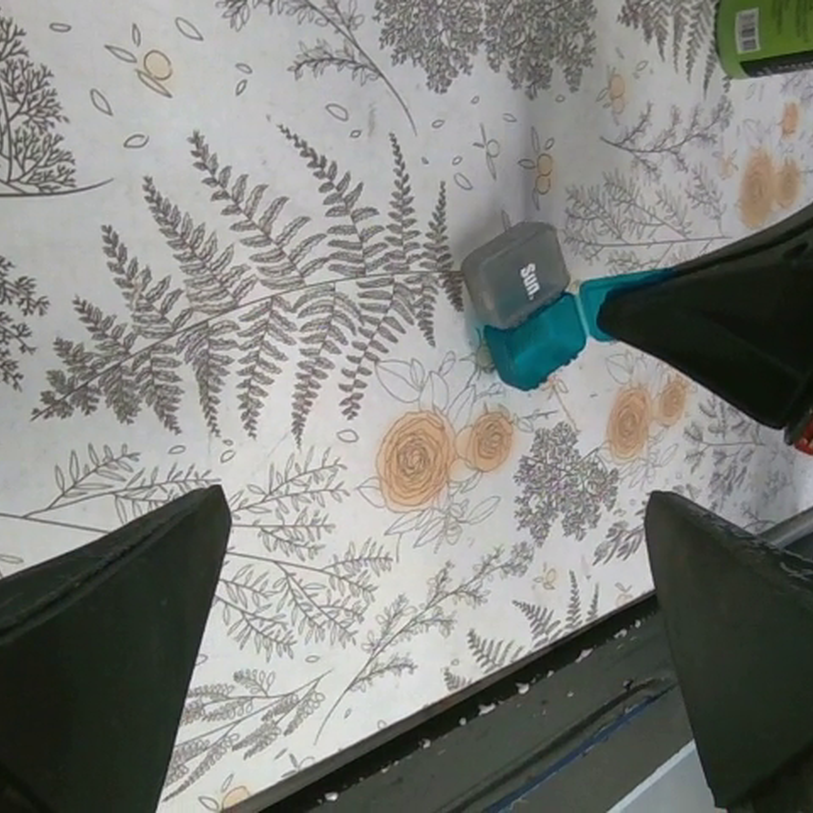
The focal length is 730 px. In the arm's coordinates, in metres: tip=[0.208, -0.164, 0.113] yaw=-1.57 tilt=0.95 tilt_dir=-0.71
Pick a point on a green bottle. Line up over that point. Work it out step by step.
Green bottle: pixel (801, 38)
Where the gripper would land: (207, 423)
Gap right in the picture ≈ 0.287 m
Gap up in the picture ≈ 0.155 m
Picture right, in the arm's axes = (cos(yaw), sin(yaw)) = (cos(-1.57), sin(-1.57)) = (0.001, -1.000)
Picture up, in the arm's axes = (-sin(yaw), cos(yaw)) = (1.000, 0.001)
Move = gap right × picture right + gap up × picture up = 0.287 × (0.001, -1.000) + 0.155 × (1.000, 0.001) = (0.155, -0.287) m
Target = tip + move = (0.208, -0.164) + (0.155, -0.287) = (0.363, -0.451) m
Length of the move = √(0.155² + (-0.287)²) = 0.326 m
Lined up already (within 0.02 m)? 0.326 ≥ 0.02, so no
